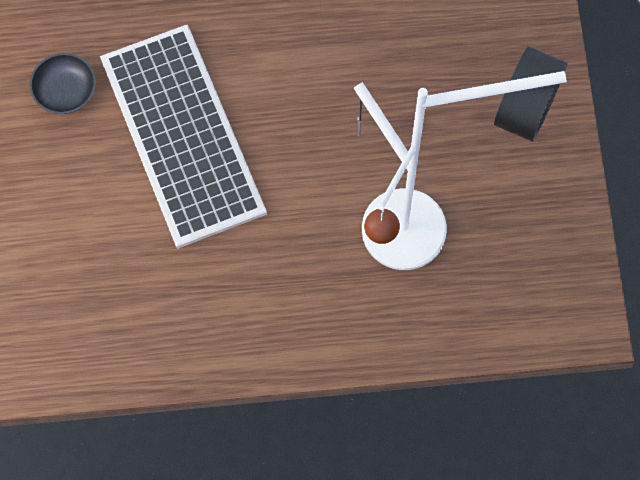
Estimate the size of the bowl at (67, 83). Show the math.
Actual span ≈ 8.9 cm
Edge pixels: (30, 83), (95, 83)
Apparent span = 95 - 30 = 65 px
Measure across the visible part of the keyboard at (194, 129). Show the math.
Actual span ≈ 12.9 cm
Edge pixels: (139, 153), (226, 117)
Apparent span = √((226 - 139)² + (153 - 117)²) = 94 px
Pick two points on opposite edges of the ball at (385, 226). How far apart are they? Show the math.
Actual span ≈ 4.1 cm
Edge pixels: (364, 226), (399, 226)
Apparent span = 399 - 364 = 35 px
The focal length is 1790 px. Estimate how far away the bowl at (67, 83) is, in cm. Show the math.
Distance from the camera = focal length · actual span / apparent span = 1790 · 8.9 / 65 = 245.1 cm
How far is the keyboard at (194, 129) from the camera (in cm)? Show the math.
Distance from the camera = focal length · actual span / apparent span = 1790 · 12.9 / 94 = 245.6 cm
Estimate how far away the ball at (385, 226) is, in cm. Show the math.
Distance from the camera = focal length · actual span / apparent span = 1790 · 4.1 / 35 = 209.7 cm
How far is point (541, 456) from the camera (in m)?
3.21
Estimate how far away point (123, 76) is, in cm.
247.2
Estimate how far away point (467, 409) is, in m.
3.23
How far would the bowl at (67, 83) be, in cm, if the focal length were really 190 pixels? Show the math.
Distance from the camera = focal length · actual span / apparent span = 190 · 8.9 / 65 = 26.0 cm
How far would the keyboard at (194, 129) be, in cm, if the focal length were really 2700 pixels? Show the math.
Distance from the camera = focal length · actual span / apparent span = 2700 · 12.9 / 94 = 370.5 cm
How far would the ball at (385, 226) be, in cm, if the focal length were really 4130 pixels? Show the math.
Distance from the camera = focal length · actual span / apparent span = 4130 · 4.1 / 35 = 483.8 cm
